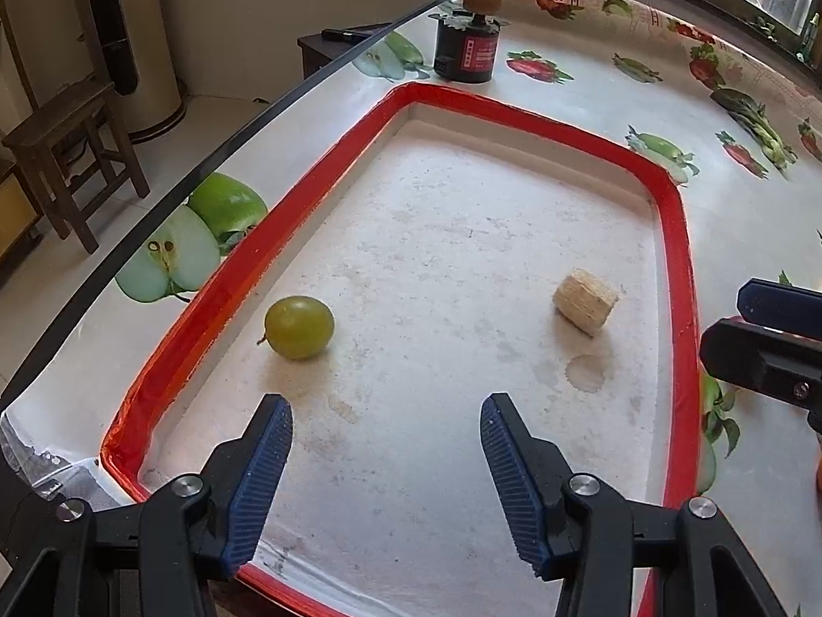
- breadth of the green grape-like fruit at (297, 321): 28 millimeters
- further back: the green grape-like fruit at (297, 321) or the red label at (480, 51): the red label
